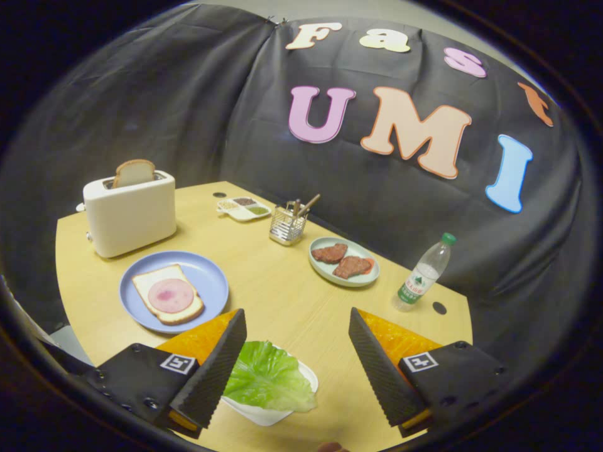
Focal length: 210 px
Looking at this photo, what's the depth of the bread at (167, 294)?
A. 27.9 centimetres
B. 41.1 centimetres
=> A
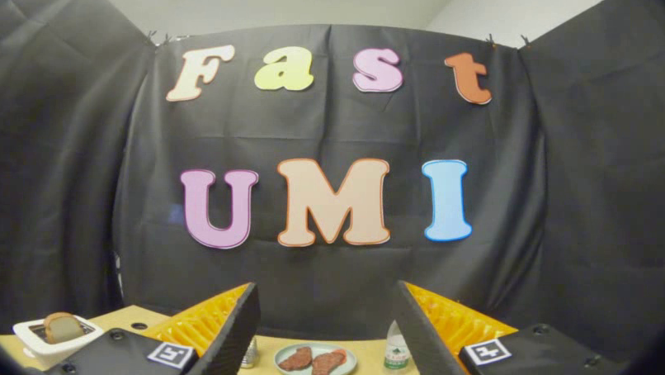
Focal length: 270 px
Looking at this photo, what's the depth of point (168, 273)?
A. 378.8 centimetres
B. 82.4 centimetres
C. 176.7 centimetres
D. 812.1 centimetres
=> B
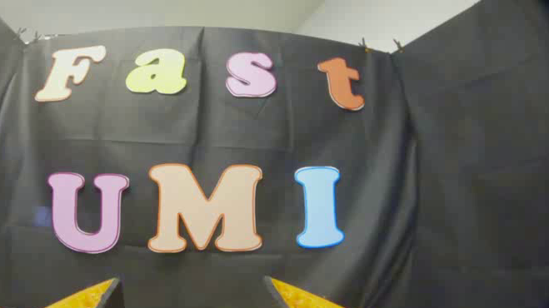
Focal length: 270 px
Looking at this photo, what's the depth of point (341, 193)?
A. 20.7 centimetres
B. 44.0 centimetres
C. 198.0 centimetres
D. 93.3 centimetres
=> D
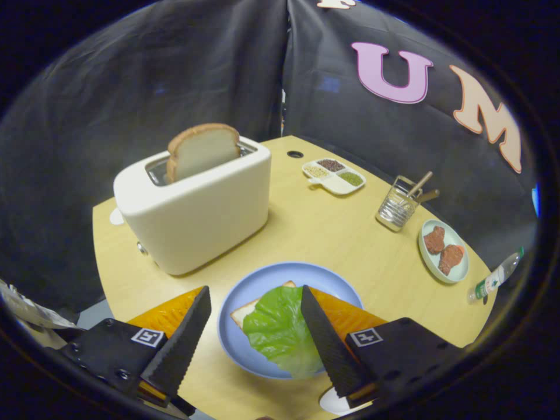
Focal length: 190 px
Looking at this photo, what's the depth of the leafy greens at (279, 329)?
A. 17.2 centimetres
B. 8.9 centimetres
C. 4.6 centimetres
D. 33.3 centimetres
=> A
